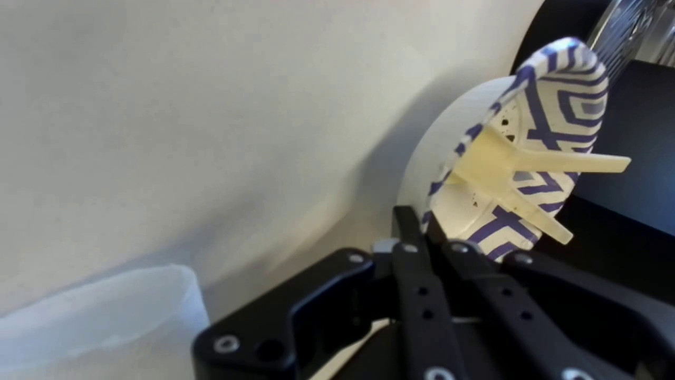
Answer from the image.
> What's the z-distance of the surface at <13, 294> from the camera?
about 9.1 cm
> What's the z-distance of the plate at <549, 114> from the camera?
about 20.3 cm
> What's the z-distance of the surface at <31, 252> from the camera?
about 8.9 cm
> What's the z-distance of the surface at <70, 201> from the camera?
about 9.1 cm
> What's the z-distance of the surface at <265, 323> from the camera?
about 9.1 cm
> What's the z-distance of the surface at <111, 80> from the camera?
about 8.6 cm
